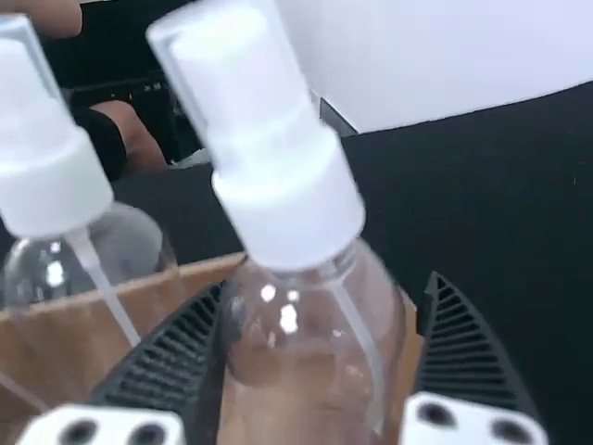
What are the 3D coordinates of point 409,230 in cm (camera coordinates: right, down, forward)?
(6.7, 0.7, 23.7)

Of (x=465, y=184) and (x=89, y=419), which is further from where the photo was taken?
(x=465, y=184)

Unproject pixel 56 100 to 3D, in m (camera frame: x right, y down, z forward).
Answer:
(-0.050, -0.025, 0.091)

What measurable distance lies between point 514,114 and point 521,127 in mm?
20

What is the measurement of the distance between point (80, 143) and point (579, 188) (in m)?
0.278

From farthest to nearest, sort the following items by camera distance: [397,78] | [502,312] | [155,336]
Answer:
[397,78] > [502,312] > [155,336]

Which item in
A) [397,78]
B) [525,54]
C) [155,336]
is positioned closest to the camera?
[155,336]

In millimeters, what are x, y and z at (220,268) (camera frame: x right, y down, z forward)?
(-25, 19, 153)

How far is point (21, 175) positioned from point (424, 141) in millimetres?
279

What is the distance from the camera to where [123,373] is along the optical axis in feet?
0.286

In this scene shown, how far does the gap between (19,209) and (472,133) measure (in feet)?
1.000

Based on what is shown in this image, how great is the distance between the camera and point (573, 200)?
0.819 feet

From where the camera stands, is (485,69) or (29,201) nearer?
(29,201)

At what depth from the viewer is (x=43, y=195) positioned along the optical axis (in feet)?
0.291

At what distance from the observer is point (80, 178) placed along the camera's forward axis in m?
0.092

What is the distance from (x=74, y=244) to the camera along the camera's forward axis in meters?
0.098

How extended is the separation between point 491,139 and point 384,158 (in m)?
0.083

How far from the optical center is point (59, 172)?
0.292ft

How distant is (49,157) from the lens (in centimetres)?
8.7

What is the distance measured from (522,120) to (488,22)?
269mm

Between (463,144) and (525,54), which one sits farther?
(525,54)

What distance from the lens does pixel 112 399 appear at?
82 mm

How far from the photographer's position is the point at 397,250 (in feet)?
0.741
